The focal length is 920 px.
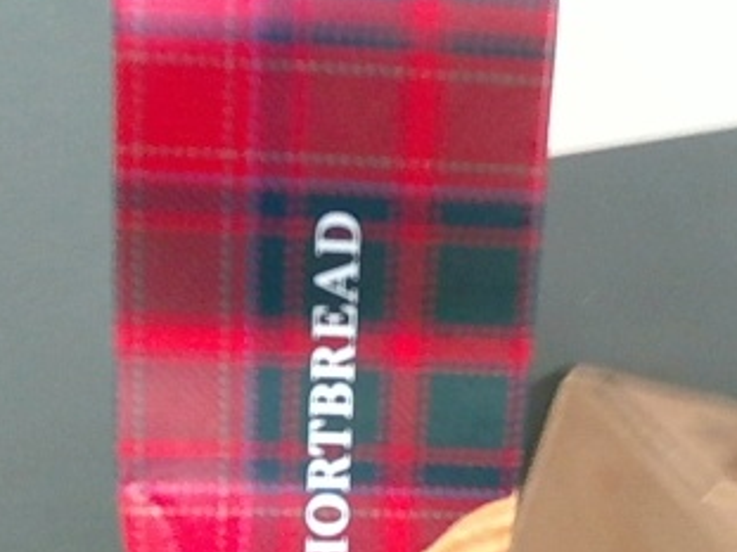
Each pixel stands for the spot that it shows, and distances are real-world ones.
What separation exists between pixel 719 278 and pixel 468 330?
0.543 metres

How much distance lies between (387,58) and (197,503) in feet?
0.144

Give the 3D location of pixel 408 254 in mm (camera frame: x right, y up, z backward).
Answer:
(4, 2, -84)

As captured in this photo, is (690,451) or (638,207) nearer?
(690,451)

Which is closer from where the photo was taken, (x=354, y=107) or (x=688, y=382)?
(x=354, y=107)

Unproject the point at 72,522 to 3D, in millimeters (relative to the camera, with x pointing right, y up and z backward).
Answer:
(-183, -153, -564)

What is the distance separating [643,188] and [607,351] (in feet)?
0.350

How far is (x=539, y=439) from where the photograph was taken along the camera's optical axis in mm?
595

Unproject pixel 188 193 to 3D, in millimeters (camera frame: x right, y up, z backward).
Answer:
(-16, 7, -82)

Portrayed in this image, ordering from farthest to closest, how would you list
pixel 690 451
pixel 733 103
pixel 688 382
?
pixel 688 382 → pixel 733 103 → pixel 690 451

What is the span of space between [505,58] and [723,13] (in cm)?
51.1

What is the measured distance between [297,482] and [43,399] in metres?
0.493

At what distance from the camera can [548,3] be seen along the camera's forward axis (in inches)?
3.21

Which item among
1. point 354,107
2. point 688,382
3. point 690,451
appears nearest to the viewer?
point 354,107

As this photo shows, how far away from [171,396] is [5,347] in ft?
1.589

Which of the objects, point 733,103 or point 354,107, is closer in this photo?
point 354,107

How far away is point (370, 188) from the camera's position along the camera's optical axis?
82 mm

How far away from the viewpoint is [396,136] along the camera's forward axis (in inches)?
3.20

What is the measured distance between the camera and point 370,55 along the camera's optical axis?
3.16 inches

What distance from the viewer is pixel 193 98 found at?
80 millimetres

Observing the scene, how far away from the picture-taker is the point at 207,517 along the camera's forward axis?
8.6 cm

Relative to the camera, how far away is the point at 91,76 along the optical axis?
49.9 centimetres

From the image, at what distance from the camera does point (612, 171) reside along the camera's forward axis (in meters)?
0.554
